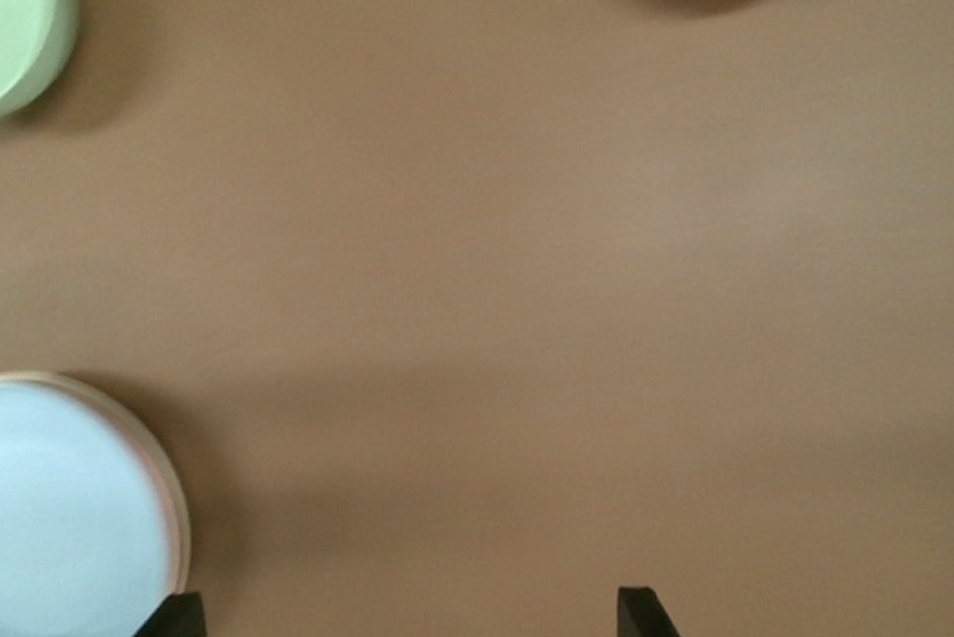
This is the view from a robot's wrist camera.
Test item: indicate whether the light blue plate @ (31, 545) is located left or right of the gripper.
Left, no doubt.
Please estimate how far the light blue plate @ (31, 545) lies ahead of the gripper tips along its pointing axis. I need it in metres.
It's 0.249 m.
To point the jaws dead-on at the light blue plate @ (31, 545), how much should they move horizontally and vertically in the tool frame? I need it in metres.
Go 0.246 m to the left and 0.088 m down.
